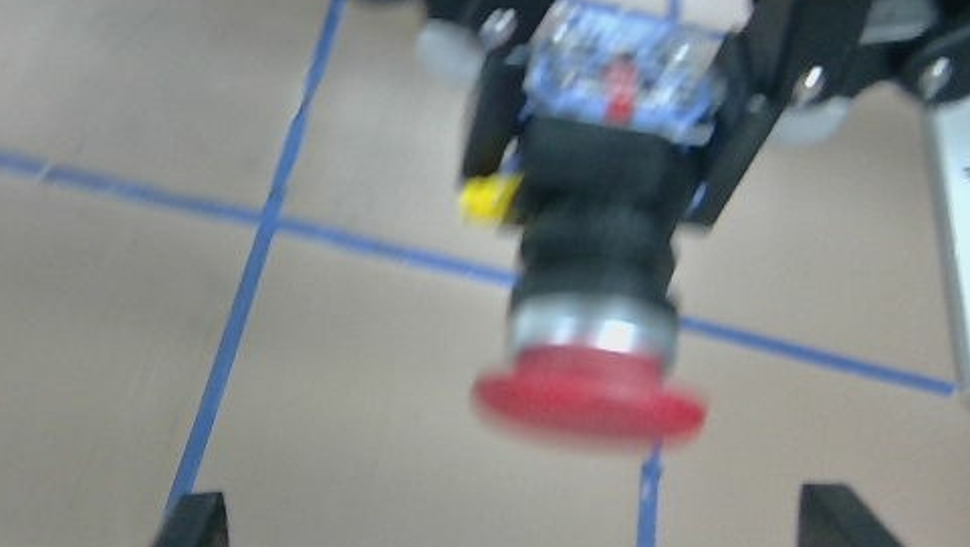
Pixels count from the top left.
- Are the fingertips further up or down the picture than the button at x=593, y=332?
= down
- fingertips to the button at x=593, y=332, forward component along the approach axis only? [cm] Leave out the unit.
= 2.8
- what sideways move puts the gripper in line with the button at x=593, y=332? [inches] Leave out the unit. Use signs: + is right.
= +0.8
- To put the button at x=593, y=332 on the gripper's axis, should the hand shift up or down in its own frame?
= up
